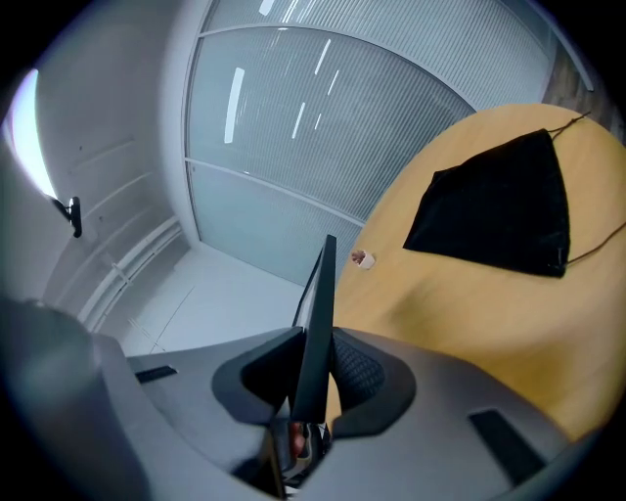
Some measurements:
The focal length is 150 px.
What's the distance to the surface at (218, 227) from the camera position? It's 148.5 cm away.
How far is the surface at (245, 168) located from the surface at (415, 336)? Somewhere around 133.5 cm.
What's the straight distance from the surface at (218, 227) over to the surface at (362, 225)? Close to 150.9 cm.
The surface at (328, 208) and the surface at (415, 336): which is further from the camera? The surface at (328, 208) is the more distant one.
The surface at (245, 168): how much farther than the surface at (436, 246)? That's about 74.6 cm.
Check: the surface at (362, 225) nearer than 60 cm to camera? nope
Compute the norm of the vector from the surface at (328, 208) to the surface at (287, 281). My estimate is 117.4 cm.
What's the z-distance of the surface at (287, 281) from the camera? I'd estimate 189.7 cm.
